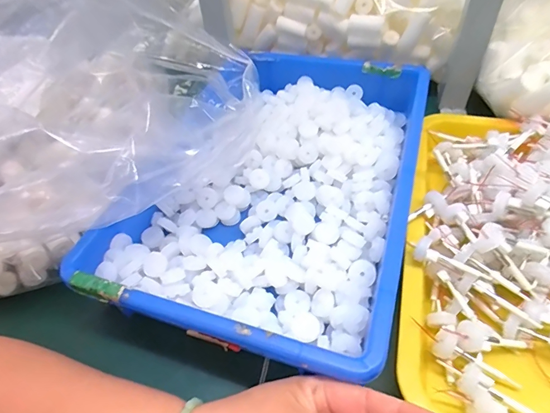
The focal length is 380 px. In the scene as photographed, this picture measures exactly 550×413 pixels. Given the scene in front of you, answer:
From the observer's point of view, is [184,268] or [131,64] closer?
[184,268]

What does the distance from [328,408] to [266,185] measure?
221 millimetres

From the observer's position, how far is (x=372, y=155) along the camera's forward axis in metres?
0.39

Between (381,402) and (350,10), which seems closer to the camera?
(381,402)

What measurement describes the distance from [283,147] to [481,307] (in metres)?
0.23

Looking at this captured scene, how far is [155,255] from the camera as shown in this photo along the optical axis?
0.32 meters

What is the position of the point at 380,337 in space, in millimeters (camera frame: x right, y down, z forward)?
(65, 82, 241)

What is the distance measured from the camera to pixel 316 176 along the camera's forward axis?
395 millimetres

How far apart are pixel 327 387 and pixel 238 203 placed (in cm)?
20.0

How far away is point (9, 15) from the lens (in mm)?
340

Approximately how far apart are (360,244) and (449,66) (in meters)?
0.28

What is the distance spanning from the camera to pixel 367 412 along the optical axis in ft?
0.71

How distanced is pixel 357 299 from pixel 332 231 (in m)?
0.07

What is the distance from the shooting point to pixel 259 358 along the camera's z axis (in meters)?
0.30

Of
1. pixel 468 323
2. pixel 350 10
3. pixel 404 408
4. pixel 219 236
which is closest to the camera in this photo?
pixel 404 408

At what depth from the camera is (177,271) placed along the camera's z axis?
1.057ft

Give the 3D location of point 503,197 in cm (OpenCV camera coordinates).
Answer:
(17.9, -0.7, 30.8)

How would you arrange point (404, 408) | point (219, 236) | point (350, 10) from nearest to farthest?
point (404, 408)
point (219, 236)
point (350, 10)

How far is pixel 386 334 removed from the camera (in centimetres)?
24.3

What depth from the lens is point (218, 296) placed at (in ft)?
1.00

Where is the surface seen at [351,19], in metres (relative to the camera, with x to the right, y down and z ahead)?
(0.091, -0.224, 0.459)

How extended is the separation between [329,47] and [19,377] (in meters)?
0.47

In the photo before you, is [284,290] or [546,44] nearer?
[284,290]
